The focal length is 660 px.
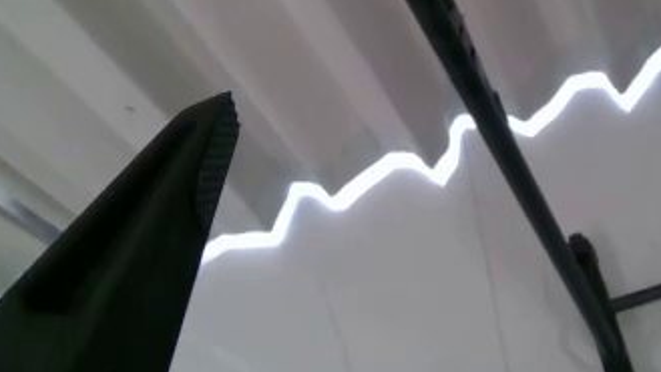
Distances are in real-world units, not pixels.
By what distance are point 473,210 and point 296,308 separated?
35.6 cm

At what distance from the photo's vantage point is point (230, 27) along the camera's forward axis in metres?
1.097

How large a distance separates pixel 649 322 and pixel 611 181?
0.833 ft

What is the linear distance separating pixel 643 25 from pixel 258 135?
74.0 centimetres

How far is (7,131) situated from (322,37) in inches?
23.47

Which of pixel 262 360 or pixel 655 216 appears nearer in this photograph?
pixel 655 216

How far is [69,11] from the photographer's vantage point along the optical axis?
1063 mm

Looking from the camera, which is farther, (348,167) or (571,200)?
(348,167)

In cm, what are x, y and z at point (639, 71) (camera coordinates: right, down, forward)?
(56.1, -20.6, 110.4)

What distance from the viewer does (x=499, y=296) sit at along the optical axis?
3.265ft

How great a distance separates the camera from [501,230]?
1.068 m

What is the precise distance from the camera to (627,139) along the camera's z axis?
1.040 meters

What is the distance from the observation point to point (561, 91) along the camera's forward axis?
1168 mm

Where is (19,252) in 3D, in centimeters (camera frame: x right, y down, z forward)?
(-65.0, 13.6, 151.4)

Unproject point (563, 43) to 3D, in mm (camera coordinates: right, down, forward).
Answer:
(419, -256, 1113)

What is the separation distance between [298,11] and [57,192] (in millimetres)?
623

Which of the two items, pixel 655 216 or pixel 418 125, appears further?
pixel 418 125

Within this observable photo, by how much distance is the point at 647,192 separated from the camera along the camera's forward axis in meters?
0.966

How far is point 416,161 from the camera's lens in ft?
4.105

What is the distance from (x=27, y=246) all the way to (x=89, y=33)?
0.609m

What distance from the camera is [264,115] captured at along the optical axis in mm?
1228
